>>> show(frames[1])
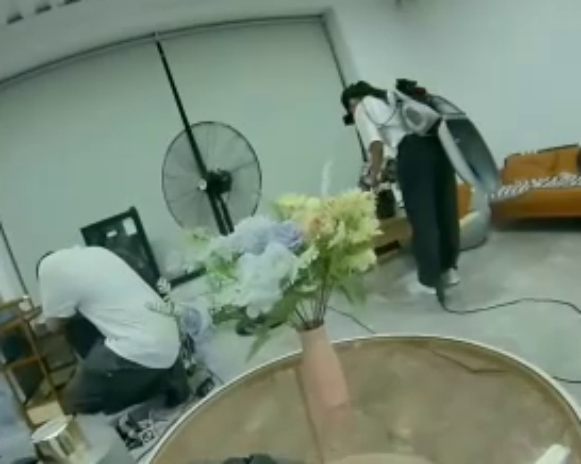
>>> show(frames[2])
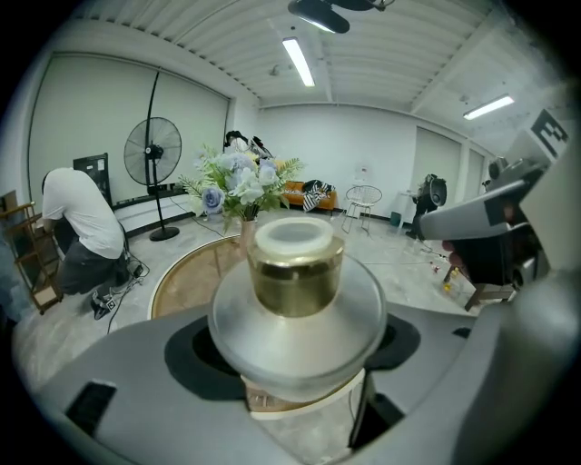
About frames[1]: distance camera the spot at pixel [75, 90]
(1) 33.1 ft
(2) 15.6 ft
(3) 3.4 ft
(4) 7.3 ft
4
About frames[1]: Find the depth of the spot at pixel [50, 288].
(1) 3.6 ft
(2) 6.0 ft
1
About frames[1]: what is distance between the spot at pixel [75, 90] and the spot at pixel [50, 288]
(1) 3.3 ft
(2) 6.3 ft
2
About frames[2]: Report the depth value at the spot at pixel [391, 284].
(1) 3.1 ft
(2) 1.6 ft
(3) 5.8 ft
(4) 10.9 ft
1
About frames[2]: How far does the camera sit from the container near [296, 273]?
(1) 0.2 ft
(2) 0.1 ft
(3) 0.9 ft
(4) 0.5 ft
1
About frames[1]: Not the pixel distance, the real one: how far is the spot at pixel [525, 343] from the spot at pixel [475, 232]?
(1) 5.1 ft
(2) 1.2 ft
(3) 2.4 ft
1
